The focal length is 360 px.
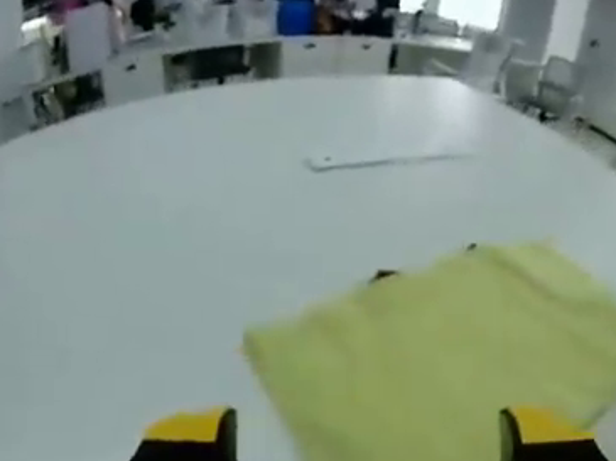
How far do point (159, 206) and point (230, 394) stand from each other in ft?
0.96

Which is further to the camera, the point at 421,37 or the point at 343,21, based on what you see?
the point at 421,37

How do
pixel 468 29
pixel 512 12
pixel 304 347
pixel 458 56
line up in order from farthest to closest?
pixel 468 29 → pixel 512 12 → pixel 458 56 → pixel 304 347

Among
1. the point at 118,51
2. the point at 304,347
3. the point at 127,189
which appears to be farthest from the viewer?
the point at 118,51

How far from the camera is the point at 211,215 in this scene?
1.415ft

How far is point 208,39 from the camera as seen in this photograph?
2025mm

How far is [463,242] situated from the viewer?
38.9cm

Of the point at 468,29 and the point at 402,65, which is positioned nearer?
the point at 402,65

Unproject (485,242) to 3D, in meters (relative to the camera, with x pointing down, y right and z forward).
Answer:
(0.011, 0.209, 0.389)

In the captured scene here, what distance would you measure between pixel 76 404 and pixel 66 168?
526 mm

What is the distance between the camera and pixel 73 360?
25.7 centimetres

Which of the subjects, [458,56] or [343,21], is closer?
[343,21]

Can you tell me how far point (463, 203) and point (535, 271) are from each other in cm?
15.8

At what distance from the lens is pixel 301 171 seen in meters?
0.52

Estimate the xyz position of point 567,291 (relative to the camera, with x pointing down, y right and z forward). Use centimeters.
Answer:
(6.1, 27.6, 30.7)

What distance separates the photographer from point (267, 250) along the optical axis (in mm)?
377

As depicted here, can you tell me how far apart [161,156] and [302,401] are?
1.641 feet

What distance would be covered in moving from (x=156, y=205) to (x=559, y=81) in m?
3.99

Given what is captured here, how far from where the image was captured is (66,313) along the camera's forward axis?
0.989 ft

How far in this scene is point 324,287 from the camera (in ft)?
1.09

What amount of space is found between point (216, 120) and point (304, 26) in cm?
189.9

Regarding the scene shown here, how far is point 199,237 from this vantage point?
1.302 ft

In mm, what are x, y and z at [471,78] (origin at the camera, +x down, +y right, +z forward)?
(-1128, 1128, 2229)
